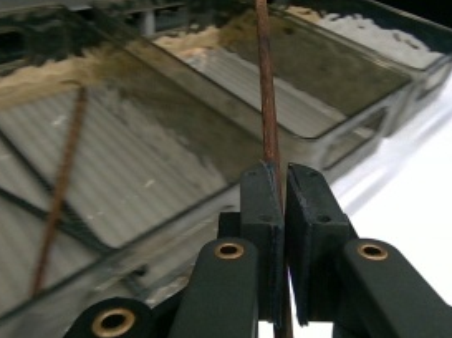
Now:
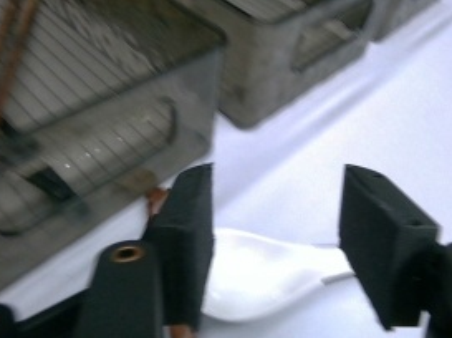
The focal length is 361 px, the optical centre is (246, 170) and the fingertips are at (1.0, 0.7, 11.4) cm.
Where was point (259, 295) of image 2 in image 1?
out of view
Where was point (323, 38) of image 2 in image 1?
[348, 140]
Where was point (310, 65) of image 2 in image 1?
[336, 164]
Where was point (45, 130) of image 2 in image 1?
[135, 244]
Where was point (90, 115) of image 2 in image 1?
[169, 229]
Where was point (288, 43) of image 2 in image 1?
[322, 152]
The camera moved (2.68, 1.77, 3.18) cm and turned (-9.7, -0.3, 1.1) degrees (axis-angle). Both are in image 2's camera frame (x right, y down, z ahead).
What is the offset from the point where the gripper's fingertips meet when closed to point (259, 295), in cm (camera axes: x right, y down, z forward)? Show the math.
In image 1: out of view, so can't triangulate
Depth by eye ≈ 16.6 cm
Right of the camera = (x - centre x) * depth / focal length = (259 - 246) * 16.6 / 361 = 0.6 cm
Down from the camera = (y - centre y) * depth / focal length = (295 - 170) * 16.6 / 361 = 5.7 cm
From the fingertips = (right, down, depth) - fingertips = (0.6, 5.7, 16.6) - (1.0, 0.7, 11.4) = (-0.4, 5.0, 5.2) cm
Between the fingers? no
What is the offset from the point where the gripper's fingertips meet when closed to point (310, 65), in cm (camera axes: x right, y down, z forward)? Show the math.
In image 1: (336, 164)
Lens distortion: small
Without the rotation = (336, 164) rotated by (9.7, 0.3, -1.1) degrees = (339, 100)
Shift in y = 100 - 65 = 35 px
Pixels from centre = 100 - 170 = -70 px
Depth = (focal length * move down - pixels from centre * move ahead) / shift = (361 * 1.77 - (-70) * 3.18) / 35 = (638.97 - (-222.6)) / 35 = 861.57 / 35 = 24.6 cm
Right of the camera = (x - centre x) * depth / focal length = (310 - 246) * 24.6 / 361 = 4.4 cm
Down from the camera = (y - centre y) * depth / focal length = (65 - 170) * 24.6 / 361 = -7.2 cm
From the fingertips = (right, down, depth) - fingertips = (4.4, -7.2, 24.6) - (1.0, 0.7, 11.4) = (3.4, -7.9, 13.2) cm
Between the fingers? no
